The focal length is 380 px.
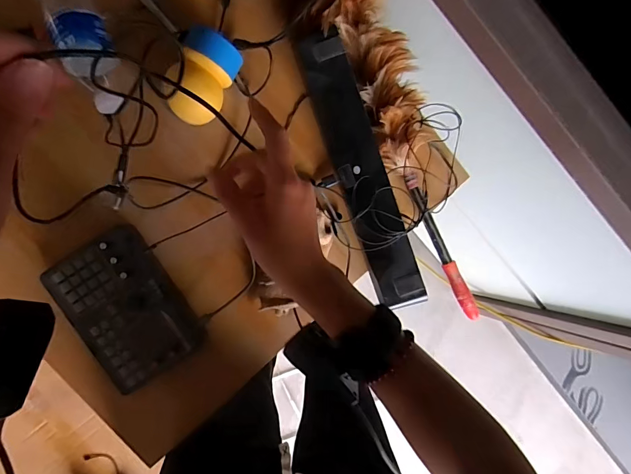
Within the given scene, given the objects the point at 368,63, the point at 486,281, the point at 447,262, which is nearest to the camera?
the point at 368,63

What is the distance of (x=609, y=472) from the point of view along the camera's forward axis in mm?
1389

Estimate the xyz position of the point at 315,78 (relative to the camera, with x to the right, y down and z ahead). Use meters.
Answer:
(0.001, -0.207, 0.491)

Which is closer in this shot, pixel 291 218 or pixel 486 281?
pixel 291 218

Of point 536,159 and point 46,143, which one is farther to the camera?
point 536,159

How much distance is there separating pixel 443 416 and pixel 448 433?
1.1 cm

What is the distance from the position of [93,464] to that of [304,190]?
76.5 cm

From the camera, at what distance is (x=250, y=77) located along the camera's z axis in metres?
0.509

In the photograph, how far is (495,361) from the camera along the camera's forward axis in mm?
1368

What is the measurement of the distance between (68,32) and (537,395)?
1.656 meters

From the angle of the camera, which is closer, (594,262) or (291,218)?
(291,218)

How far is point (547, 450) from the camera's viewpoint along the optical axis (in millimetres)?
1373

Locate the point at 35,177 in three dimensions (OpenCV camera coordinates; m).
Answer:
(-0.335, -0.071, 0.451)

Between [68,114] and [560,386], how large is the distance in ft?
5.365

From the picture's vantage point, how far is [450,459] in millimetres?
265

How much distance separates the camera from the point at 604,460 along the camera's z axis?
1375 mm

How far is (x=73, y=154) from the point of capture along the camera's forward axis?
47.6cm

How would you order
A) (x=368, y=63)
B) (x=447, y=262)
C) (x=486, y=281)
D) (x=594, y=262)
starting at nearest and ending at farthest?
(x=368, y=63) < (x=447, y=262) < (x=594, y=262) < (x=486, y=281)

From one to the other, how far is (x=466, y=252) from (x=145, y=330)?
876 mm

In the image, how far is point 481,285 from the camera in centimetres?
109.8

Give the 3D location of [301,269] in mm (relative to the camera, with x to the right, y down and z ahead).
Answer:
(-10, 24, 282)

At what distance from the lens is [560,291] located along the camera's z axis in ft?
2.743

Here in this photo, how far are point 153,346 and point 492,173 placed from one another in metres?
0.747
